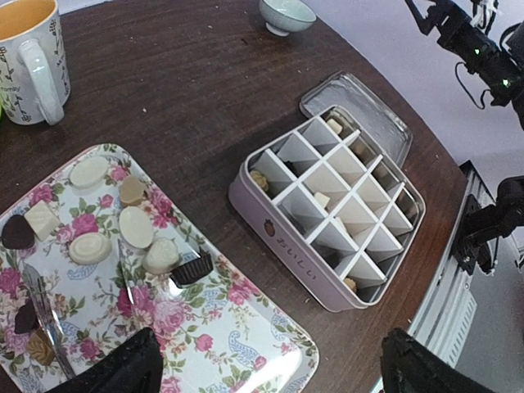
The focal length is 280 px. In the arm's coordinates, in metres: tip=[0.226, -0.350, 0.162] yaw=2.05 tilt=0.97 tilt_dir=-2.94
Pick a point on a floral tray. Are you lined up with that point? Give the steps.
Floral tray: at (226, 340)
Spot straight below the gripper: (208, 339)
Offset right in the image ≈ 0.016 m
Offset up in the image ≈ 0.001 m
Image right, in the arm's axes = (cos(yaw), sin(yaw)) = (cos(2.05), sin(2.05)) = (-0.461, 0.887)
Image up, in the arm's axes = (-sin(yaw), cos(yaw)) = (-0.887, -0.461)
Move = offset right * image right + offset up * image up = 0.016 * (-0.461, 0.887) + 0.001 * (-0.887, -0.461) = (-0.008, 0.014) m
Target = tip + move = (0.226, -0.350) + (-0.008, 0.014) = (0.218, -0.336) m
Distance to move = sqrt((-0.008)^2 + 0.014^2) = 0.016 m
Lined up (within 0.02 m)? 0.016 < 0.02, so yes
